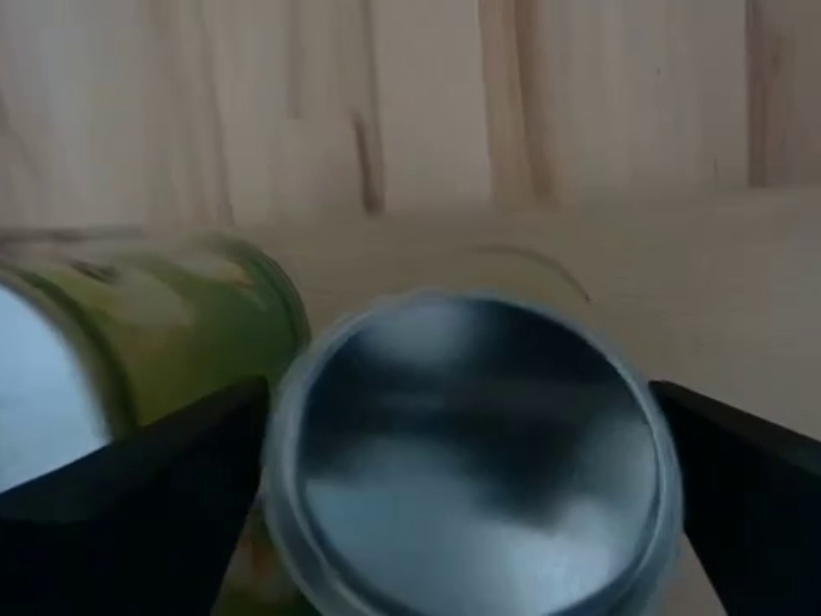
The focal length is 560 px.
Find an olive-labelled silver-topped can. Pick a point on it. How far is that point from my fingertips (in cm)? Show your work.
Where the fingertips would meet: pixel (470, 410), depth ≈ 11.0 cm
Olive-labelled silver-topped can: pixel (474, 479), depth ≈ 8.7 cm
Forward = object depth − fingertip depth = 8.7 − 11.0 = -2.3 cm
Right of the fingertips ≈ -0.1 cm
Down from the fingertips ≈ 0.7 cm
Distance = √(forward² + right² + down²) = √((-2.3)² + (-0.1)² + 0.7²) = 2.4 cm
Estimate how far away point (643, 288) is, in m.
0.172
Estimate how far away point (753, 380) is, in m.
0.170
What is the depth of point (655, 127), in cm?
20.5
